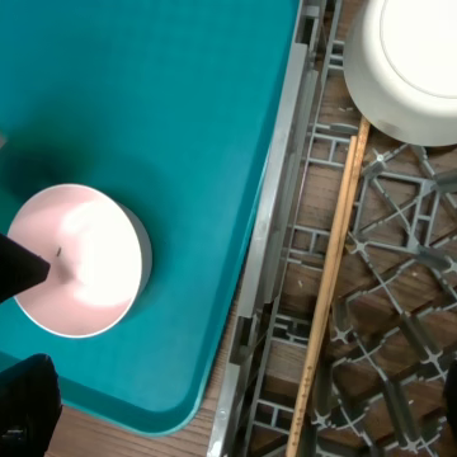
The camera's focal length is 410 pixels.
From the fingertips, how far forward (along the gripper axis) is the teal tray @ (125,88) (centimetres)? No need to be exact. 30
Is the teal tray left or right of the gripper, and by how much (centimetres)? No need to be exact. Positive means left. 11
Which vertical way does the arm shift, in its camera's picture, to aim straight at the teal tray? up
